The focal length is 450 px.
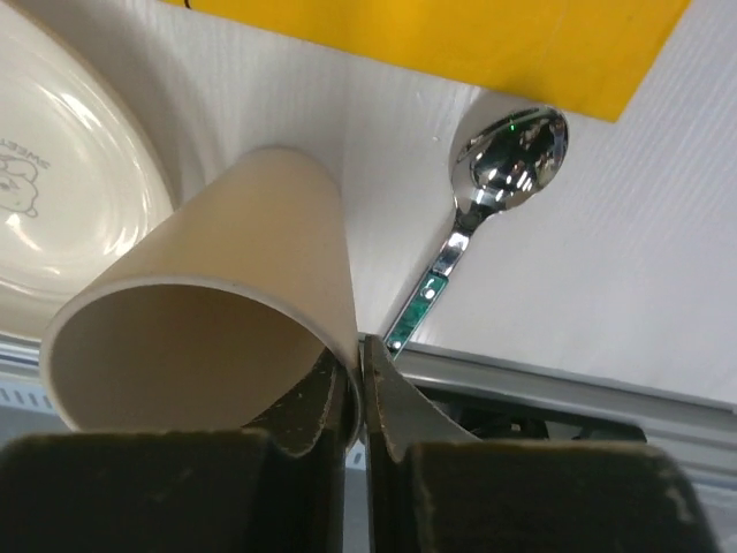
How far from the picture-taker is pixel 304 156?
211mm

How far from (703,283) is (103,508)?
0.949 feet

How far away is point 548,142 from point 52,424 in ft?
1.418

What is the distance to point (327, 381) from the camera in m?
0.101

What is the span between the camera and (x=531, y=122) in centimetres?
17.1

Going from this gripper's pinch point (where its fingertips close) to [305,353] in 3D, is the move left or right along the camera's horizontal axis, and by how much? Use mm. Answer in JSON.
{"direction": "left", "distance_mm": 21}

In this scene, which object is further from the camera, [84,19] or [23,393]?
[23,393]

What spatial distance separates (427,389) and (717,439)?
21.8cm

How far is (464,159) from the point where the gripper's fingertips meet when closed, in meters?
0.095

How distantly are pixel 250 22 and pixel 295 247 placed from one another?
0.107 m

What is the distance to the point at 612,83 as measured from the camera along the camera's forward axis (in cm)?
18.1

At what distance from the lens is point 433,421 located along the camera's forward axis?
0.264ft

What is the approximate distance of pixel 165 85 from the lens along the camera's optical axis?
19.7 cm

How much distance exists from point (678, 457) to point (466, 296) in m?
0.227

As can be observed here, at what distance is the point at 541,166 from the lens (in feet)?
0.584

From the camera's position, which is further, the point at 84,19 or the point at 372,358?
the point at 84,19

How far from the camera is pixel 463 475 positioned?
3.2 cm

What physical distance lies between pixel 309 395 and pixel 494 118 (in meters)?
0.153

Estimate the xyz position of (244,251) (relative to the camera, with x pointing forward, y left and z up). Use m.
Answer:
(0.117, 0.032, 0.007)

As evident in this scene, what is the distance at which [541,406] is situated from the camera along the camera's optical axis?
30.8cm

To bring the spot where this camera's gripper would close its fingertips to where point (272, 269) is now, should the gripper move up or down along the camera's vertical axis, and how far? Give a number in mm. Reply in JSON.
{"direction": "up", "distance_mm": 23}

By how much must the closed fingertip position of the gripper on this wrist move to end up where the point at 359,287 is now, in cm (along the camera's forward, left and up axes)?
(11.2, 0.1, 1.6)

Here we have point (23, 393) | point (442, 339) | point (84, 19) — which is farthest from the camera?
point (23, 393)

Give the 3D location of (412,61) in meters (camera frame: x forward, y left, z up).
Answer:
(0.183, -0.018, 0.089)

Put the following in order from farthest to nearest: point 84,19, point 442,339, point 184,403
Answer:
1. point 442,339
2. point 84,19
3. point 184,403

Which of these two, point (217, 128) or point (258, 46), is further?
point (217, 128)

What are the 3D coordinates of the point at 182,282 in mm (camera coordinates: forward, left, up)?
(102, 42, -1)
